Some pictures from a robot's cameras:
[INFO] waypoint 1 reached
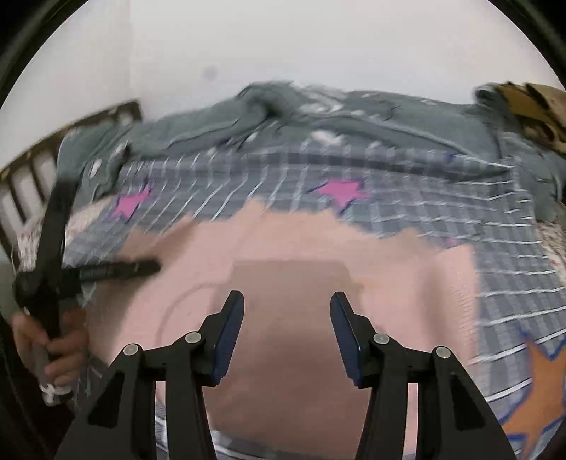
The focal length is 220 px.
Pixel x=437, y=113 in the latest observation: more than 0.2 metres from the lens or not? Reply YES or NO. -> YES
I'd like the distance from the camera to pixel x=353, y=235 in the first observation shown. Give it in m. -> 0.271
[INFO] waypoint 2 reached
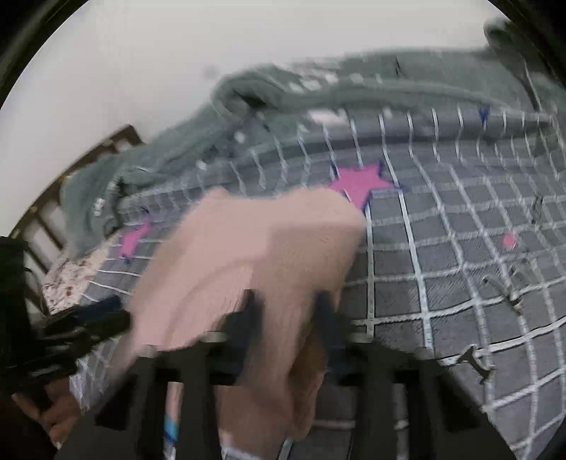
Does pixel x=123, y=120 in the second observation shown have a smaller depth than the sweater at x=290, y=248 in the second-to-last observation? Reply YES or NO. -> NO
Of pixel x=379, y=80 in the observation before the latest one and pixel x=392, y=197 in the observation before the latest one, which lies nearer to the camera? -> pixel x=392, y=197 in the observation before the latest one
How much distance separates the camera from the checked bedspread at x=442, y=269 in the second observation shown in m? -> 0.148
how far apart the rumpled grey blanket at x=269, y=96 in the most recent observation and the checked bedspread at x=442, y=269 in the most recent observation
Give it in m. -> 0.380
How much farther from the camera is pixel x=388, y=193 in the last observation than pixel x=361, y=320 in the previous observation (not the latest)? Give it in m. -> 0.150
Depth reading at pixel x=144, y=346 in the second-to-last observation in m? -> 0.155
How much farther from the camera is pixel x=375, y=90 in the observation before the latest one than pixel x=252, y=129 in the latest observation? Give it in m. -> 0.229
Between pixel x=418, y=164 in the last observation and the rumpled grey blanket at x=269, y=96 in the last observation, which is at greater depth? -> rumpled grey blanket at x=269, y=96 in the last observation
